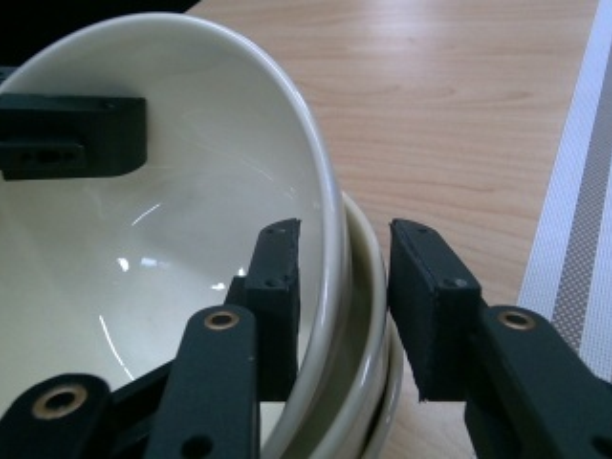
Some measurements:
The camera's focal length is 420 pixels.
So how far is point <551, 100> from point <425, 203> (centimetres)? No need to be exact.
approx. 12 centimetres
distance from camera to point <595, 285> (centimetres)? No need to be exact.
approx. 18 centimetres
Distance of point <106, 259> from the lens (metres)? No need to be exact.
approx. 0.17 metres
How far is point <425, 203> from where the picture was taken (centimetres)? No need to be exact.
approx. 23 centimetres
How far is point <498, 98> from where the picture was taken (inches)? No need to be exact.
approx. 11 inches
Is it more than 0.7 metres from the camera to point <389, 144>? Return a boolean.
false
